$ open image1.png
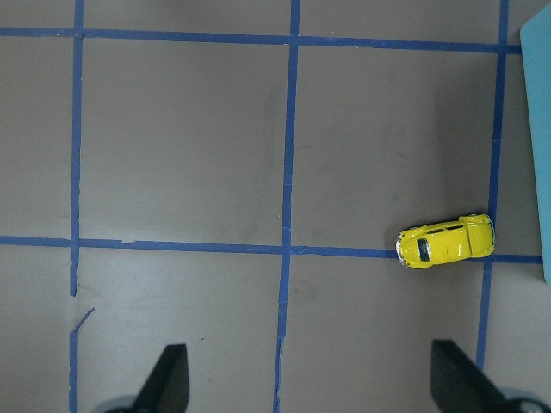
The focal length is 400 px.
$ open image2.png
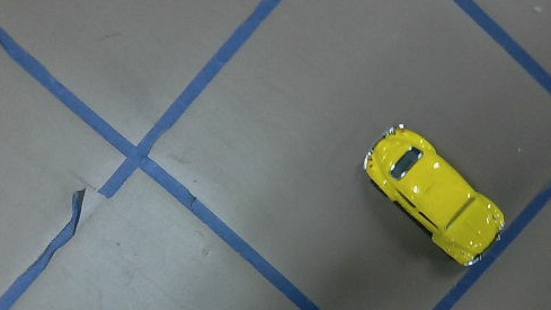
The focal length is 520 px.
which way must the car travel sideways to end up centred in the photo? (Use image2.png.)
left
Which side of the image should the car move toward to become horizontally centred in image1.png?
left
